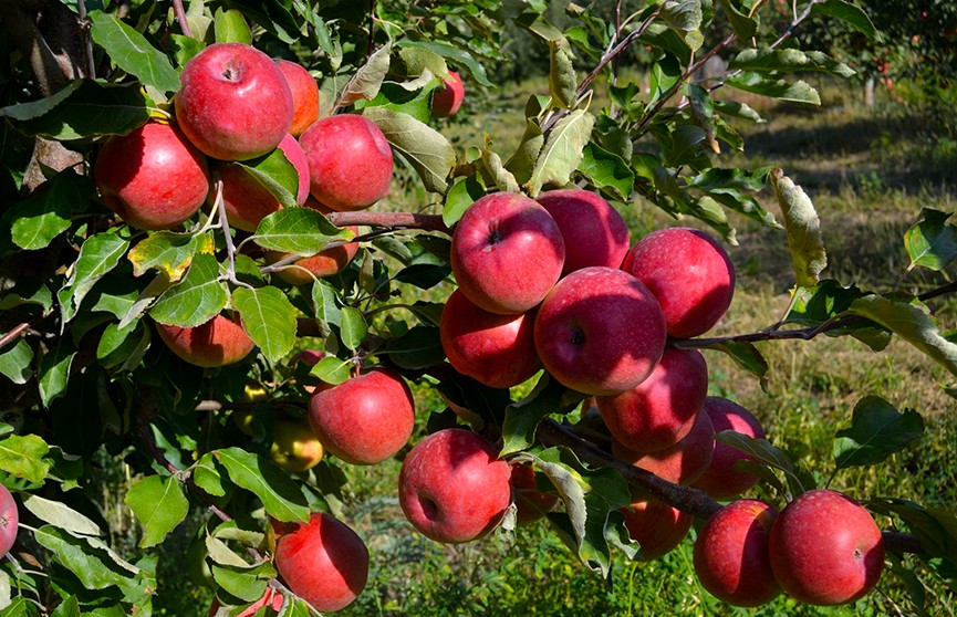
Between point (397, 415) and point (845, 524), what's closest to the camera?
a. point (845, 524) b. point (397, 415)
Answer: a. point (845, 524)
I'd like to know the distance between the apple leaf at (875, 434) and the green leaf at (801, 230).
a. 3.6 inches b. 7.1 inches
Answer: b. 7.1 inches
How far away does the green leaf at (801, 230) sit from the point where this was shot?
a. 35.9 inches b. 50.8 inches
Answer: a. 35.9 inches
what depth is the apple leaf at (875, 434) at
a. 11.0 inches b. 20.8 inches c. 39.6 inches
Answer: c. 39.6 inches
What's the distance to point (819, 302) from the camera position?
a. 71.6 inches b. 37.3 inches
Answer: b. 37.3 inches
From this vantage point, how far off is point (357, 396)?
a. 164.5 inches b. 40.5 inches c. 20.1 inches d. 81.6 inches
Answer: b. 40.5 inches
In three-dimensional space, how far apart are point (845, 524) and point (357, 396)?
a. 13.6 inches b. 28.0 inches c. 19.5 inches
Answer: a. 13.6 inches
